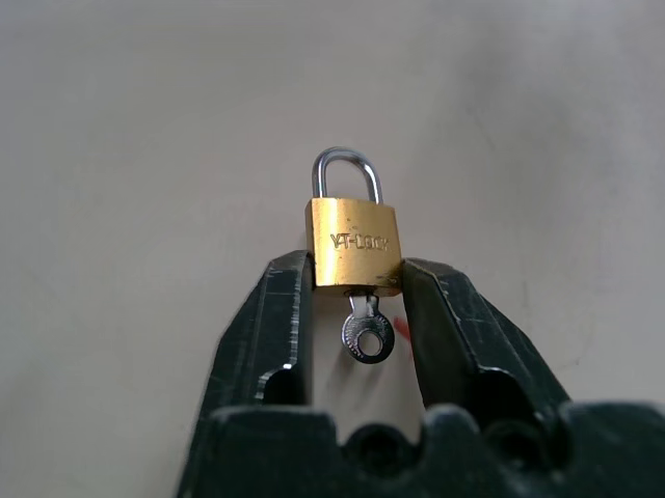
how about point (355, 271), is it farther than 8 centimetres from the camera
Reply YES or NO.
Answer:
YES.
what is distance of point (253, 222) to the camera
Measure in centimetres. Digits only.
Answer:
11.5
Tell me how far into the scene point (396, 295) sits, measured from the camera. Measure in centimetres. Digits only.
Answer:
11.0
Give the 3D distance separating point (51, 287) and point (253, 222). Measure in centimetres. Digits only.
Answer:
5.3
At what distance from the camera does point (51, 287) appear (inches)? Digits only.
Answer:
4.0
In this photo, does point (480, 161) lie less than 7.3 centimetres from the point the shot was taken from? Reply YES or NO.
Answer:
NO.
